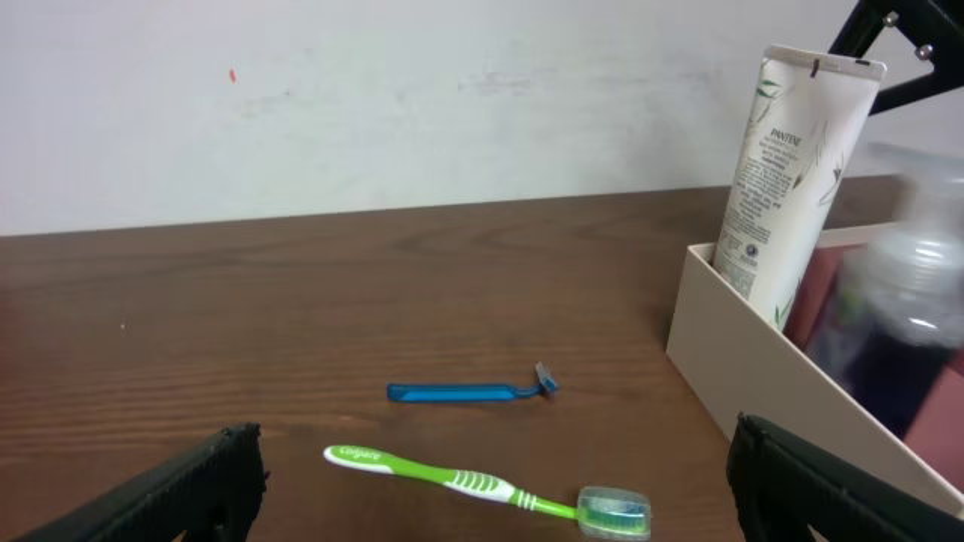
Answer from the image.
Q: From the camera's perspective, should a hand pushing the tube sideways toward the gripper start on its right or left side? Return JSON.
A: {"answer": "right"}
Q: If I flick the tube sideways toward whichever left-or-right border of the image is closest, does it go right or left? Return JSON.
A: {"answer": "right"}
